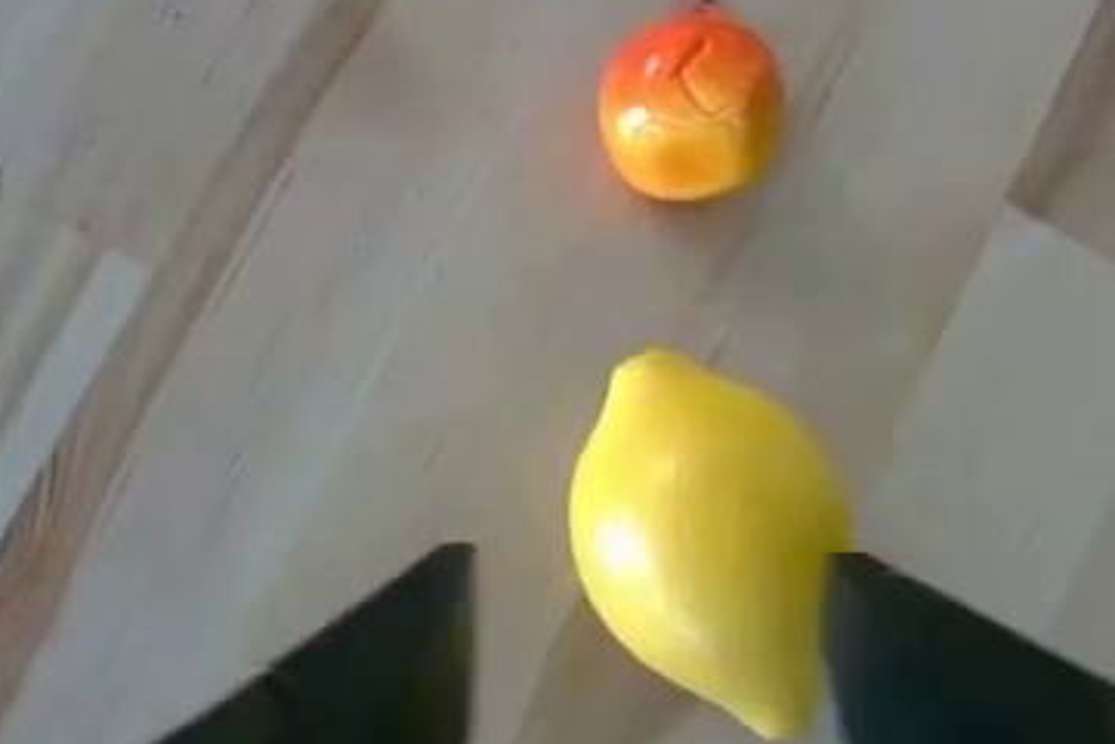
<question>From this photo, how wide is the fruit at <693, 103>? Give it in cm. Just the number.</question>
<answer>3.0</answer>
<question>distance the fruit at <693, 103> and the lemon at <708, 507>
Give it in cm. Just the number.</question>
<answer>6.6</answer>
<question>From where this photo was taken, how far away is the lemon? Give it in cm. Just the number.</question>
<answer>14.6</answer>
